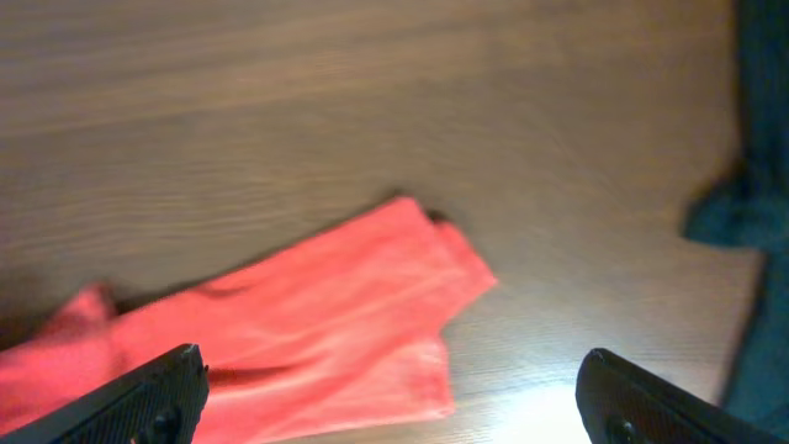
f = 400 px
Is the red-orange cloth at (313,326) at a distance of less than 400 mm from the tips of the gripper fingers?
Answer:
Yes
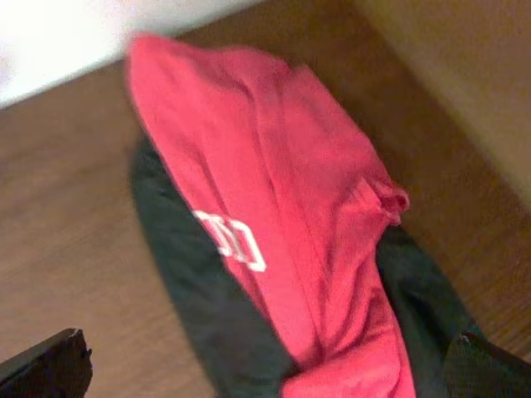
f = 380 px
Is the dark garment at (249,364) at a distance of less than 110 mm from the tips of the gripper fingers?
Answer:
No
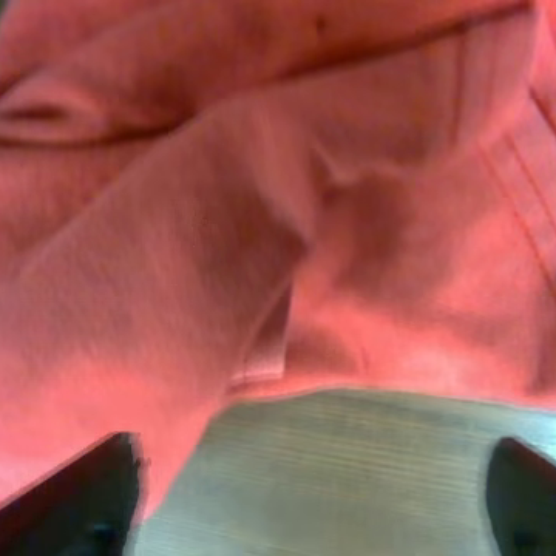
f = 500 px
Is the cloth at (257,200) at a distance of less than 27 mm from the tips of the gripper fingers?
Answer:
No
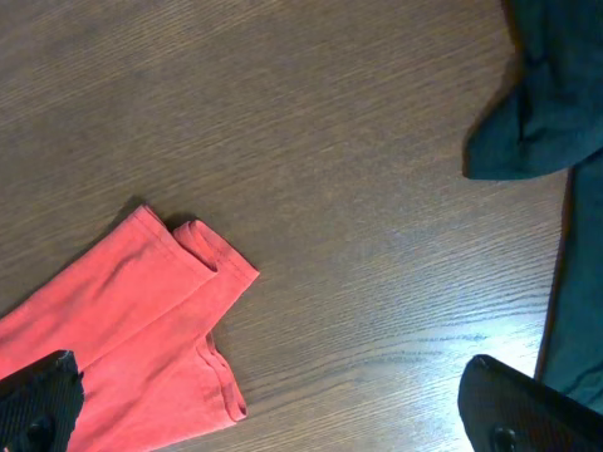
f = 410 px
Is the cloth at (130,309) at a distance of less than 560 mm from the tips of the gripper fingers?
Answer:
Yes
